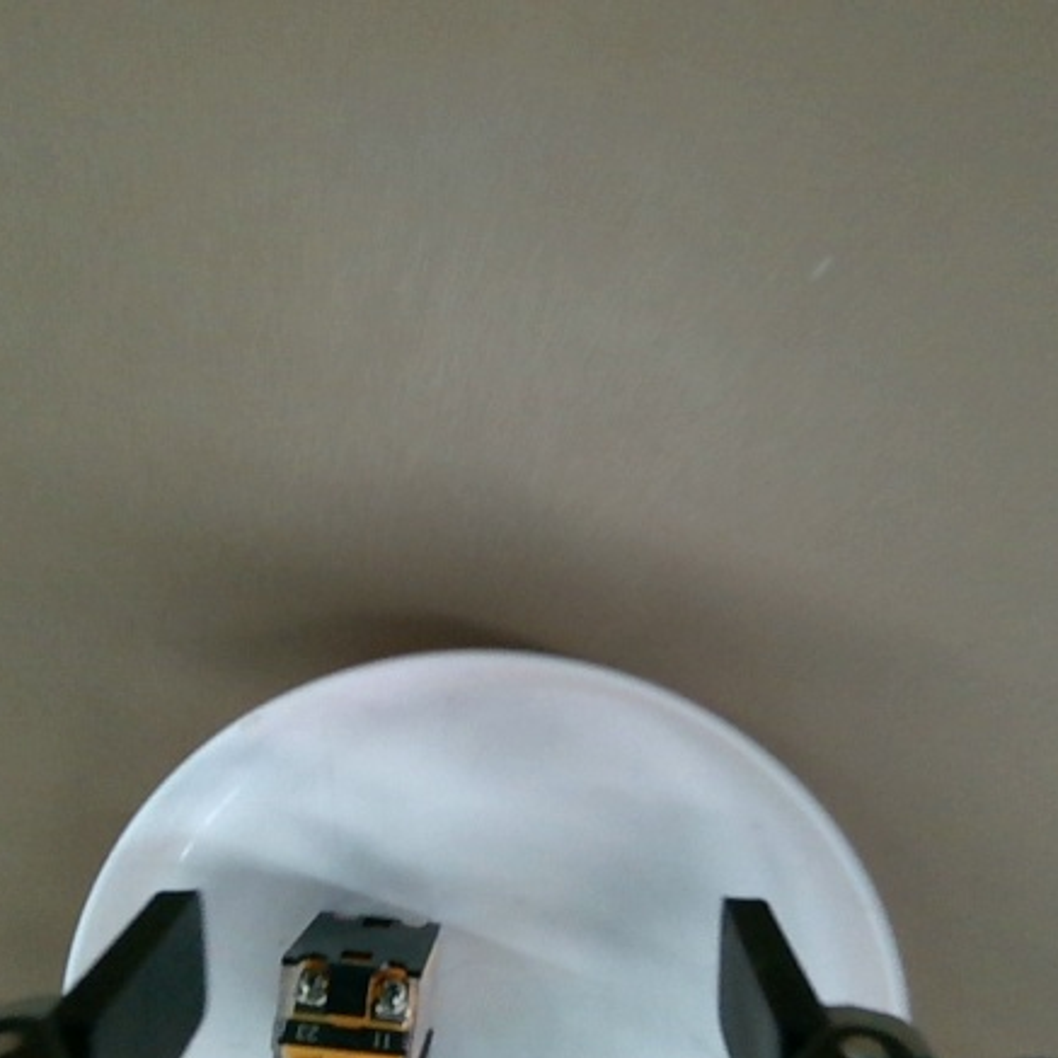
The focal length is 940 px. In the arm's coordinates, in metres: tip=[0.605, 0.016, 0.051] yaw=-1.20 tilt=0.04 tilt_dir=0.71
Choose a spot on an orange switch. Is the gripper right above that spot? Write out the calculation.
Orange switch: pixel (354, 1037)
Going straight down, the gripper lands at: (484, 835)
Error right in the picture ≈ -0.024 m
Error up in the picture ≈ -0.027 m
Picture right, in the arm's axes = (cos(yaw), sin(yaw)) = (cos(-1.20), sin(-1.20)) = (0.362, -0.932)
Picture up, in the arm's axes = (-sin(yaw), cos(yaw)) = (0.932, 0.362)
Move = error right · picture right + error up · picture up = -0.024 · (0.362, -0.932) + (-0.027) · (0.932, 0.362) = (-0.034, 0.013) m
Goal = tip + move = (0.605, 0.016) + (-0.034, 0.013) = (0.571, 0.029) m
Distance to move = √((-0.034)² + 0.013²) = 0.036 m
Lined up (within 0.02 m)? 0.036 ≥ 0.02, so no
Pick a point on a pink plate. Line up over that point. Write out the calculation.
Pink plate: pixel (572, 800)
Going straight down, the gripper lands at: (484, 835)
Error right in the picture ≈ 0.020 m
Error up in the picture ≈ 0.008 m
Picture right, in the arm's axes = (cos(yaw), sin(yaw)) = (cos(-1.20), sin(-1.20)) = (0.362, -0.932)
Picture up, in the arm's axes = (-sin(yaw), cos(yaw)) = (0.932, 0.362)
Move = error right · picture right + error up · picture up = 0.020 · (0.362, -0.932) + 0.008 · (0.932, 0.362) = (0.015, -0.016) m
Goal = tip + move = (0.605, 0.016) + (0.015, -0.016) = (0.620, 0.000) m
Distance to move = √(0.015² + (-0.016)²) = 0.022 m
Already lined up (within 0.02 m)? 0.022 ≥ 0.02, so no
